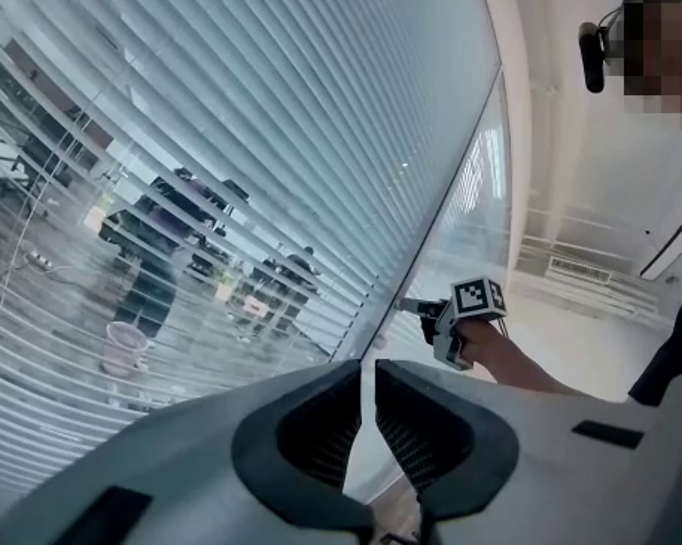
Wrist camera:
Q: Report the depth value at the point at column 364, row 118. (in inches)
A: Roughly 10.9 in.
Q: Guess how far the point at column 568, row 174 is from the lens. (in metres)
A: Roughly 1.514 m.
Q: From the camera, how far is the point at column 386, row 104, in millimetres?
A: Roughly 293 mm.
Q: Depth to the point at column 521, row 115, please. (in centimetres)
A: Roughly 104.3 cm.
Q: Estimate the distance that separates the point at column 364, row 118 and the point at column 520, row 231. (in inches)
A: Roughly 113.0 in.
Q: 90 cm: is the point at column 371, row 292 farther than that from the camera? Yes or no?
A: No.
